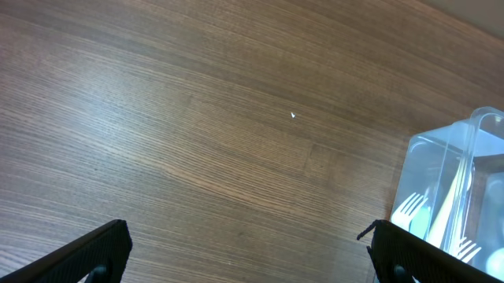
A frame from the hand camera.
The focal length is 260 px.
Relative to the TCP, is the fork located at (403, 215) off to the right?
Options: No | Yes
Yes
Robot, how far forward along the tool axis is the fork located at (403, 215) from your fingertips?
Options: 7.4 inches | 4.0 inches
7.4 inches
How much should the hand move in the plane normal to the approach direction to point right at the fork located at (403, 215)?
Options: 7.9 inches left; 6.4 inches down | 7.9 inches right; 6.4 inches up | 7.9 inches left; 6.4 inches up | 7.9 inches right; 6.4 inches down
7.9 inches right; 6.4 inches down
